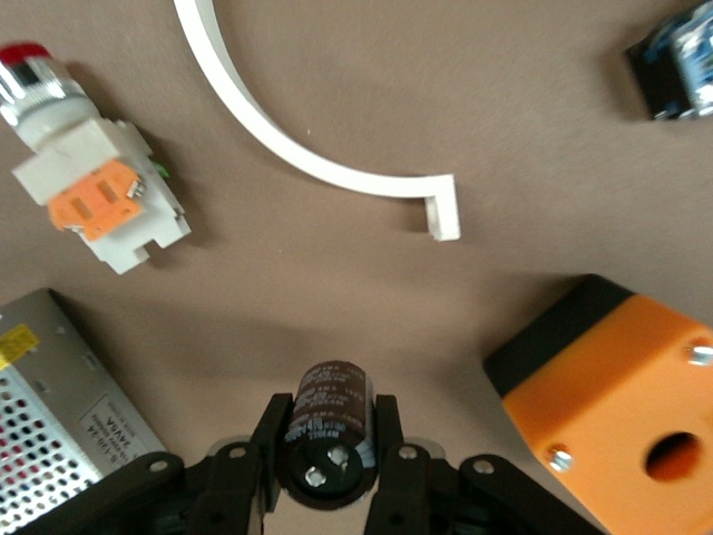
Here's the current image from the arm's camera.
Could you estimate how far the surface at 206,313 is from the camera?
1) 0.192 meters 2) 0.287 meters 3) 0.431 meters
1) 0.192 meters
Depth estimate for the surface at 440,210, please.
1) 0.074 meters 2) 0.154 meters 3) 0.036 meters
2) 0.154 meters
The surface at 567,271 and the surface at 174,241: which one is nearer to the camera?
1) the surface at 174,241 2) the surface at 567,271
1) the surface at 174,241
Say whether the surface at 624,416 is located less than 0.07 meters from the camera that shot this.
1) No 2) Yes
1) No
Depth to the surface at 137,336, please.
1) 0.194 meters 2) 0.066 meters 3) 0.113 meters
1) 0.194 meters
